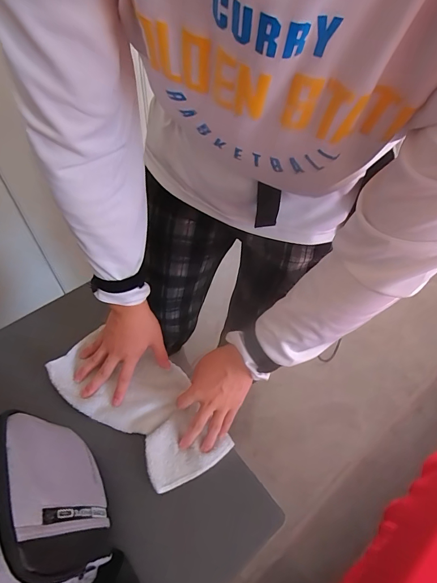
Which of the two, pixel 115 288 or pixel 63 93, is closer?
pixel 63 93

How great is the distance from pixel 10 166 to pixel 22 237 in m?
0.255

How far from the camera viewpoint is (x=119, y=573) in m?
0.423

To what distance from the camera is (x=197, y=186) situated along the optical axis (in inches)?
21.00

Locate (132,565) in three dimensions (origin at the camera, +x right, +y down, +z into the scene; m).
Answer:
(-0.108, 0.341, 0.438)

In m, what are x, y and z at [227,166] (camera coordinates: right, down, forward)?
(0.012, -0.168, 0.474)

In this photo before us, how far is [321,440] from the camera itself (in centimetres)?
113.2

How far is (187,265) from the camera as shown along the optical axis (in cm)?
69.1

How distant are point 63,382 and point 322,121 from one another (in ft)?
1.673

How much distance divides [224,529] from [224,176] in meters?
0.487

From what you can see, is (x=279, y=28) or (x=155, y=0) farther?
(x=155, y=0)

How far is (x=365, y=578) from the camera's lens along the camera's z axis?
2.127 ft

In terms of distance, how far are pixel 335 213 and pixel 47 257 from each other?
94.1cm

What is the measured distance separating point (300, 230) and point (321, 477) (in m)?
0.880

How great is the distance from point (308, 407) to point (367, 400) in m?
0.228

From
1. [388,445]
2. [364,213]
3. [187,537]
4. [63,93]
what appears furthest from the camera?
[388,445]

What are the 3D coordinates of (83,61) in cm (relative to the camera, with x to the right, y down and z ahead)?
(-10.8, -18.3, 28.0)

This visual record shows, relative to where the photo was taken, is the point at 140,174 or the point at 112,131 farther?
the point at 140,174

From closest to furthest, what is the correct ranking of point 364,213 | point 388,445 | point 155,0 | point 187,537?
point 155,0
point 364,213
point 187,537
point 388,445

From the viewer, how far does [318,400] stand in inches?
46.74

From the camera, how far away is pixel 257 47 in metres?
0.226

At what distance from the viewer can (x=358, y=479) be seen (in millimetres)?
1156

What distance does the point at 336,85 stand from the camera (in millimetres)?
240
